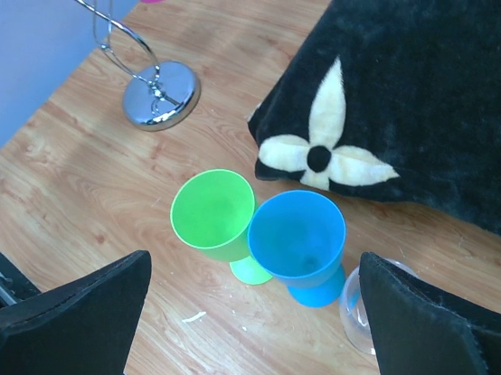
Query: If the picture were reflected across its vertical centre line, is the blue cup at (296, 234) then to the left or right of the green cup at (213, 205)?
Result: left
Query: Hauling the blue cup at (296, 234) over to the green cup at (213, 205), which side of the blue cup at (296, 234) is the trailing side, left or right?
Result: right
